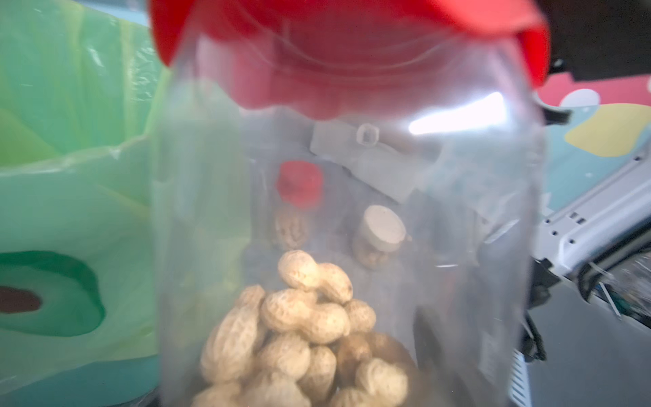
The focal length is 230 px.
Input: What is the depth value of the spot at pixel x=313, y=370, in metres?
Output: Somewhere near 0.07 metres.
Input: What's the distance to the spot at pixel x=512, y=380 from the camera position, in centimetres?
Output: The camera is 31 centimetres from the spot at pixel x=512, y=380.
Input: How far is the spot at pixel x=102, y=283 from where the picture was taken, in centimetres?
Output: The depth is 10 centimetres.
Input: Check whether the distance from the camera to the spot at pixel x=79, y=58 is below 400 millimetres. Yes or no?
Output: Yes
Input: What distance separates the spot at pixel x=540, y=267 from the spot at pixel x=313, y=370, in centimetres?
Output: roughly 40 centimetres
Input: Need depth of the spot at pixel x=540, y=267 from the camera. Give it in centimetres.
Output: I'd say 32 centimetres.
